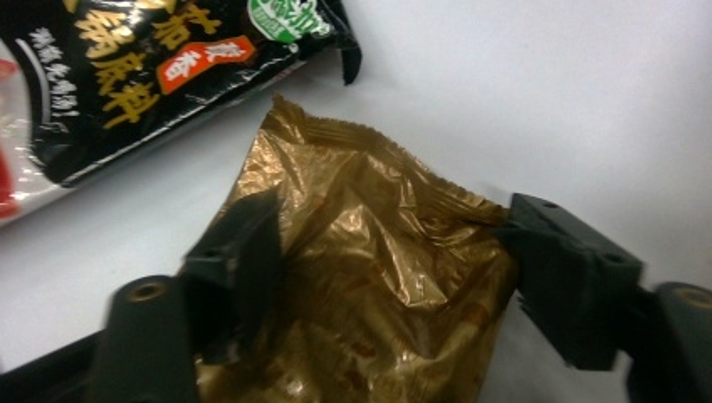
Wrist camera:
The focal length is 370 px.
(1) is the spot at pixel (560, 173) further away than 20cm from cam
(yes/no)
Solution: no
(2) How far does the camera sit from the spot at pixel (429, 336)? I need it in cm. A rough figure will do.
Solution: About 8cm from the camera.
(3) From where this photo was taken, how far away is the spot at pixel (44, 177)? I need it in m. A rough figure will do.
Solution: 0.10m from the camera.
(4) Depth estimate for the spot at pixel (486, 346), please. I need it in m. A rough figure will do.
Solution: About 0.08m.
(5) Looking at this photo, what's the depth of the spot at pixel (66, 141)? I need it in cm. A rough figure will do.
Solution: Estimated at 11cm.
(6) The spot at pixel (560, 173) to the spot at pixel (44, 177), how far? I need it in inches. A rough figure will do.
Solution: 6in or so.
